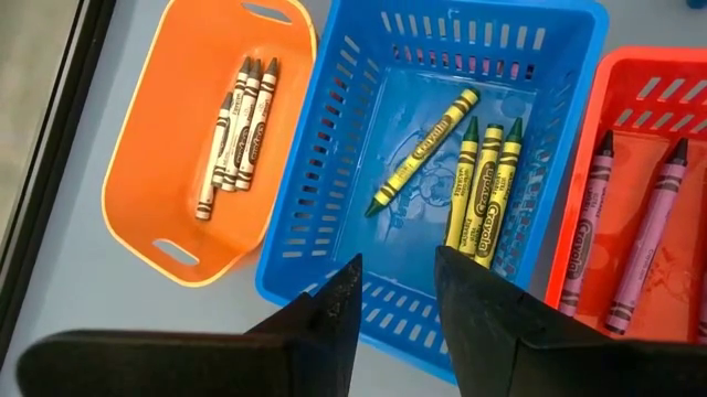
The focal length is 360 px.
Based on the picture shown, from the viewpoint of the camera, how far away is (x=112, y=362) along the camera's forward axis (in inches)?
1.41

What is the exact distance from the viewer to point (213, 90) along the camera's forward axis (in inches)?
9.56

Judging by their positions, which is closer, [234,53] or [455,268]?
[455,268]

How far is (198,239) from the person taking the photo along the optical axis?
23.4 cm

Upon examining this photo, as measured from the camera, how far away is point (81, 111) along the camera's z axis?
0.31 m

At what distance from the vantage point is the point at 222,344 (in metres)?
0.04

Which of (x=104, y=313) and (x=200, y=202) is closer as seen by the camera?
(x=200, y=202)

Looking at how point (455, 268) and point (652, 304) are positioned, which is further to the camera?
point (652, 304)

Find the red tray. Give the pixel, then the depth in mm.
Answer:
(628, 199), 166 mm

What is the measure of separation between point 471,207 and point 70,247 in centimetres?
33.3

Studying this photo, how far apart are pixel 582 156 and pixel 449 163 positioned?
0.250 feet

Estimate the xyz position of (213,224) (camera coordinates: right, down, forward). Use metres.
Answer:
(-0.099, 0.015, 0.248)

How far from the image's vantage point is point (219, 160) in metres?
0.24

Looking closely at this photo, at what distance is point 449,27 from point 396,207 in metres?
0.10

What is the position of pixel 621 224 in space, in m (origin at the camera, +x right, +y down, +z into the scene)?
(0.124, 0.010, 0.166)

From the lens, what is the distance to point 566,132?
0.424 ft

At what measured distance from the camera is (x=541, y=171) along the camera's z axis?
143mm

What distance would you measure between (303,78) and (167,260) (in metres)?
0.14
